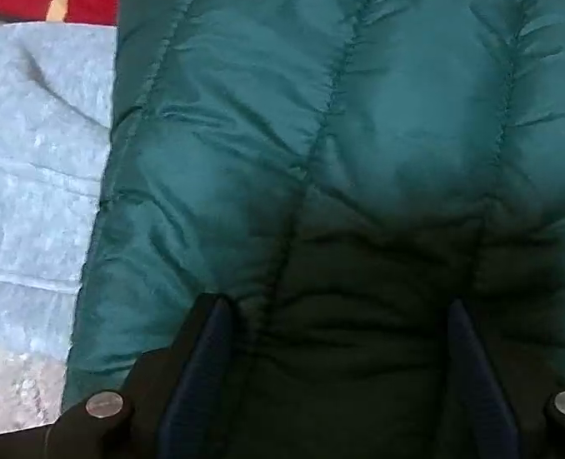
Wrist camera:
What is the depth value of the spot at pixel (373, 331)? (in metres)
0.113
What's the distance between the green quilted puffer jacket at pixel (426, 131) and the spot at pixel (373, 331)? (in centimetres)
5.0
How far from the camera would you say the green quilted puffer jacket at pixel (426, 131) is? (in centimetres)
12.0
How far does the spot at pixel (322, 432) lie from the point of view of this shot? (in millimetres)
109
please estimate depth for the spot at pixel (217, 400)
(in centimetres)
11.1
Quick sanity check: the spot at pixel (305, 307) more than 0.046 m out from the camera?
yes
